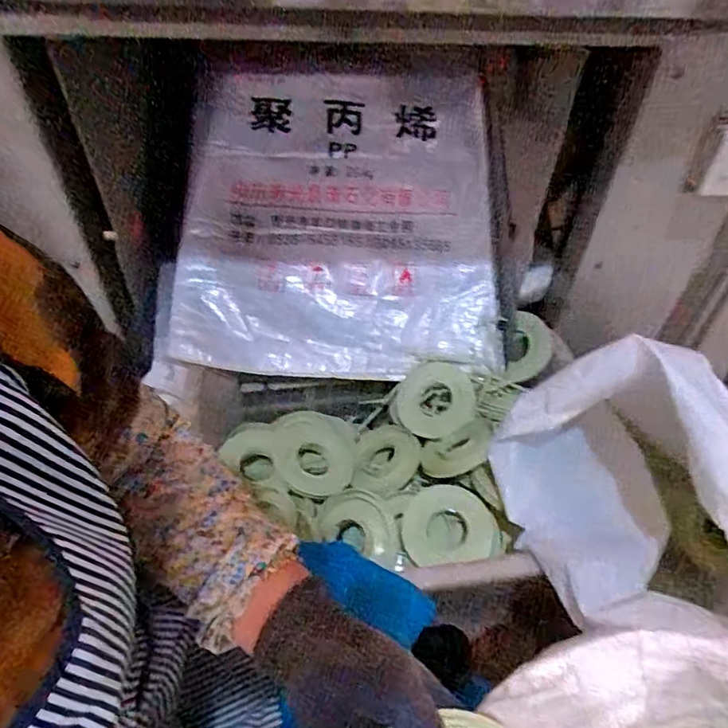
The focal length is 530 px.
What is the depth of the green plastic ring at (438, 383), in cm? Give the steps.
Endpoints: (389, 405), (476, 405)
Actual size ≈ 14.8 cm
Size in the image = 476 - 389 = 87 px
Distance from the camera = focal length * actual size / size in the image = 530 * 14.8 / 87 = 90.2 cm
